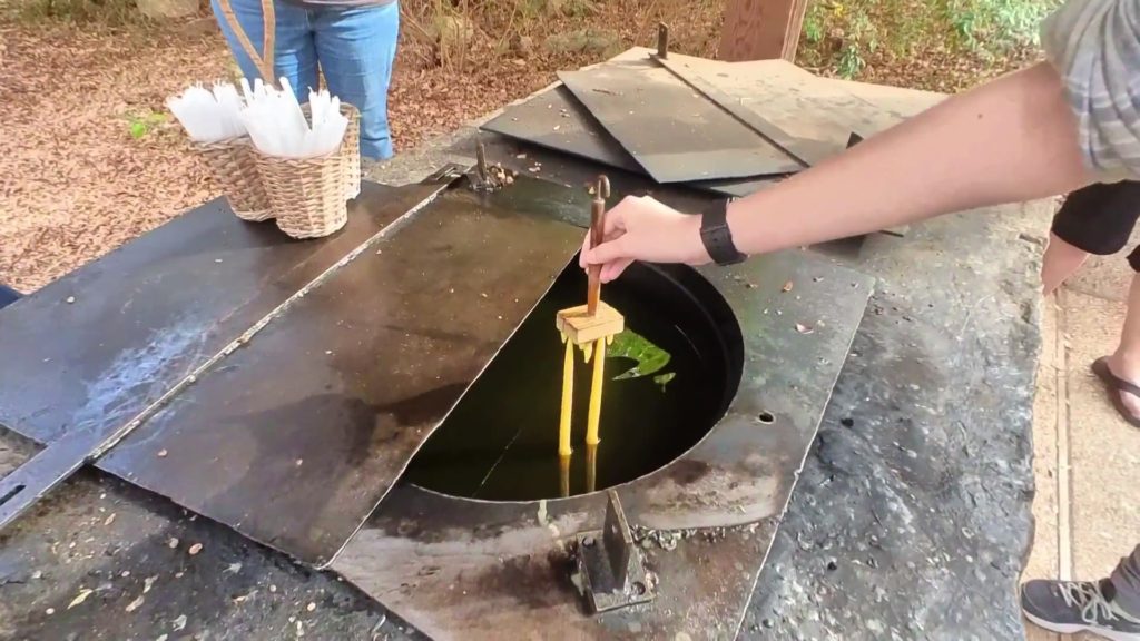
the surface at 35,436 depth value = 897 millimetres
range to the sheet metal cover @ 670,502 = 888 millimetres
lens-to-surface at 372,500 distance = 853 millimetres
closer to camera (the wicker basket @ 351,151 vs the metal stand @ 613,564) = the metal stand
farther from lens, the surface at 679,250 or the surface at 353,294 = the surface at 353,294
